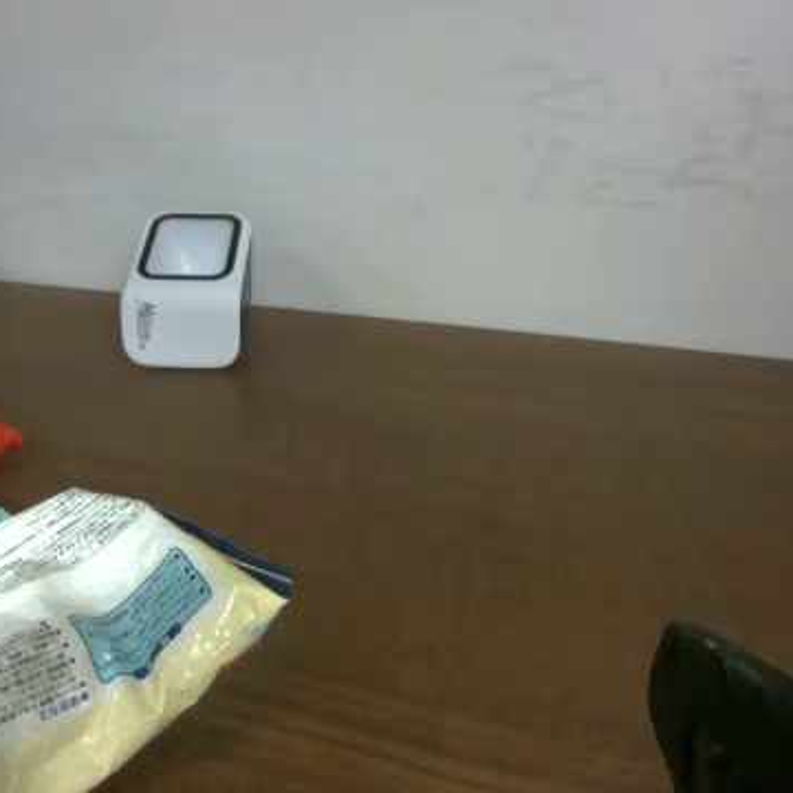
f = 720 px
Would you say the white-yellow bag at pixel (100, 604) is less than 0.3 meters from the gripper's fingertips?
yes
